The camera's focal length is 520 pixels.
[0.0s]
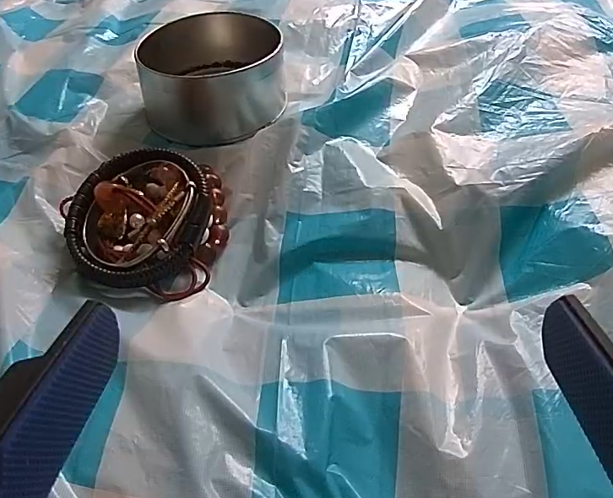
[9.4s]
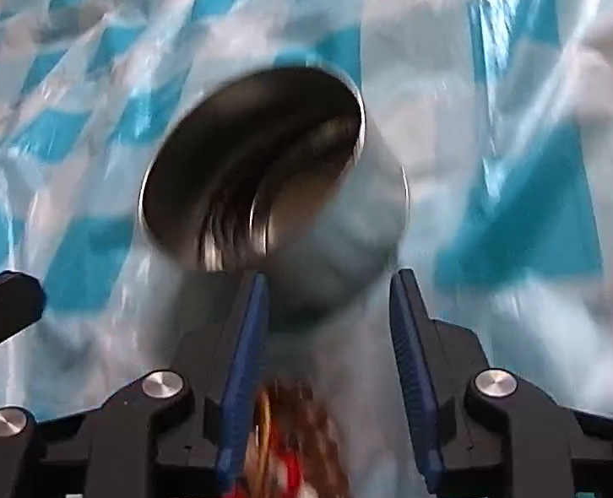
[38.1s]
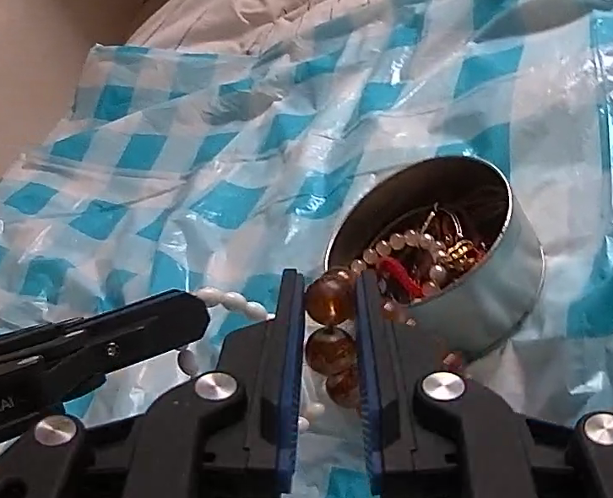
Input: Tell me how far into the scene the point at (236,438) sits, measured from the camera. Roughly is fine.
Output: around 8 centimeters
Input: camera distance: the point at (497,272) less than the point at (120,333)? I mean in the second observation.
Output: yes
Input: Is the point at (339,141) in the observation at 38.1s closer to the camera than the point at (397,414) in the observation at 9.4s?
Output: no
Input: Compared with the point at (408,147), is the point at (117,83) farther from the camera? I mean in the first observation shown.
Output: yes
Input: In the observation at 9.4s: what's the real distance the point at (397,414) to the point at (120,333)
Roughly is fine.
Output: around 13 centimeters
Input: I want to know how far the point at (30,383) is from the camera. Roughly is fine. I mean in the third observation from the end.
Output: around 8 centimeters
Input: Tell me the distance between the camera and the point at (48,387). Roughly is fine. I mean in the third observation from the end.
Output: around 8 centimeters
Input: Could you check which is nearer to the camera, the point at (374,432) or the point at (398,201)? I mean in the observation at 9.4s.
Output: the point at (374,432)
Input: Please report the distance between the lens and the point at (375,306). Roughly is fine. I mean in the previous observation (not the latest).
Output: around 17 centimeters
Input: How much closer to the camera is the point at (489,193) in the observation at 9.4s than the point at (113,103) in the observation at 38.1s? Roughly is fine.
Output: 52 centimeters
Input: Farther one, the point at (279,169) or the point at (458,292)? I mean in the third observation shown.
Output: the point at (279,169)
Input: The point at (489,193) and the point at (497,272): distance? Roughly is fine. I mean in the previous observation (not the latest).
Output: around 3 centimeters
